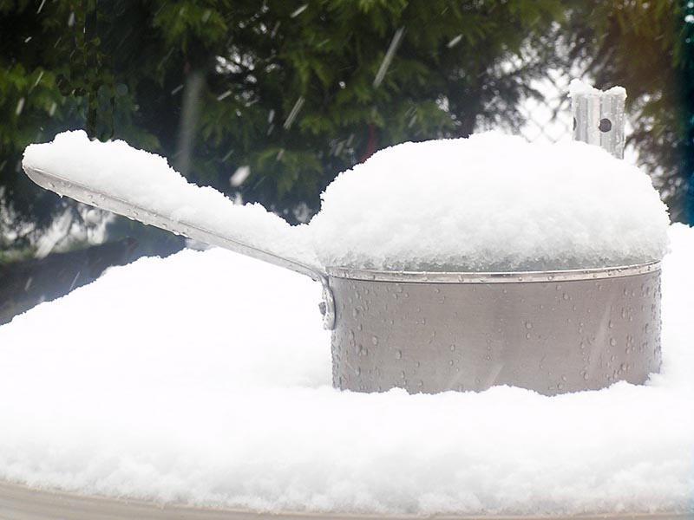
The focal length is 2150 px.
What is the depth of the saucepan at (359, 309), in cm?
118.9
